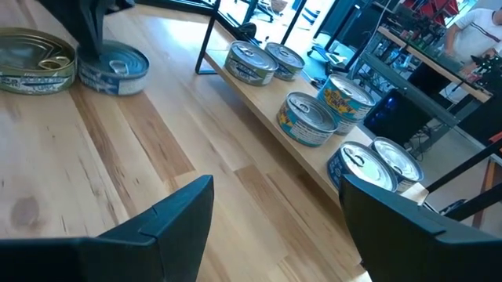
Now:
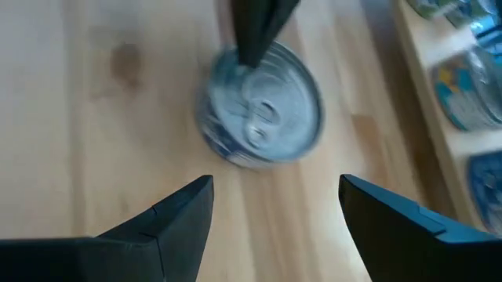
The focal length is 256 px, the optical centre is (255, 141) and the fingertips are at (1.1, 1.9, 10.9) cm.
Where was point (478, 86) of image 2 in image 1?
[300, 116]
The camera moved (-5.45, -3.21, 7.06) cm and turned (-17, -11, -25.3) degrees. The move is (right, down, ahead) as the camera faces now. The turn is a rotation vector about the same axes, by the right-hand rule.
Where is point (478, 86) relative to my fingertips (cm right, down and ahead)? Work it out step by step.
In image 1: (300, 116)
Lens distortion: small
Corrected for the turn = (300, 116) rotated by (17, 11, 25.3) degrees = (382, 70)
Parallax in x = 382 - 478 = -96 px
Pixels from centre = 382 - 255 = 127 px
Depth = (focal length * move right - pixels from centre * move ahead) / parallax = (256 * (-5.45) - 127 * 7.06) / (-96) = (-1395.2 - 896.62) / (-96) = -2291.82 / (-96) = 23.9 cm
Right of the camera: about 21.0 cm
Down from the camera: about -5.3 cm
From the fingertips = (right, down, depth) - fingertips = (21.0, -5.3, 23.9) - (1.1, 1.9, 10.9) = (19.9, -7.2, 13.0) cm
If I closed now, would that point be between the fingertips? no
